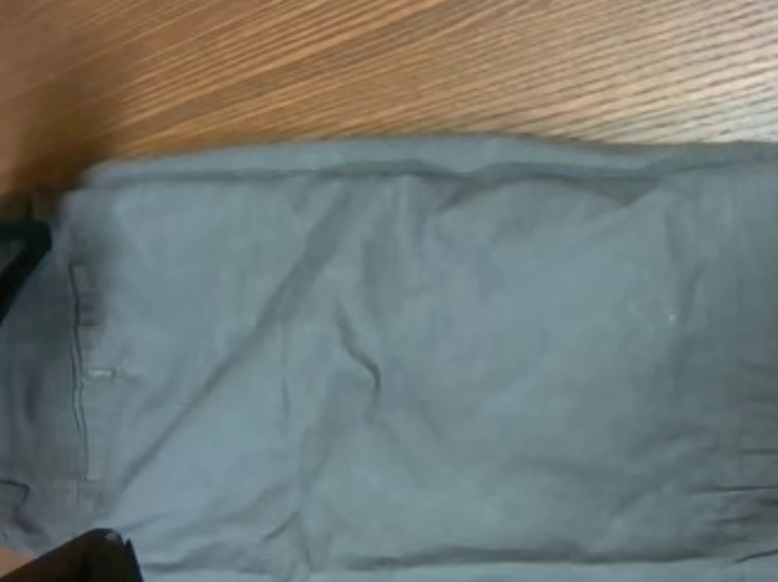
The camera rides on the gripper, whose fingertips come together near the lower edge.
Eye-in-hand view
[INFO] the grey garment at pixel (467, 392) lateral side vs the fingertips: Left.
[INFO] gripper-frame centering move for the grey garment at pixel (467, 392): 1.2 centimeters left / 11.9 centimeters down.
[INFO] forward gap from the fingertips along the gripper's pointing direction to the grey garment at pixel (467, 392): 23.4 centimeters.
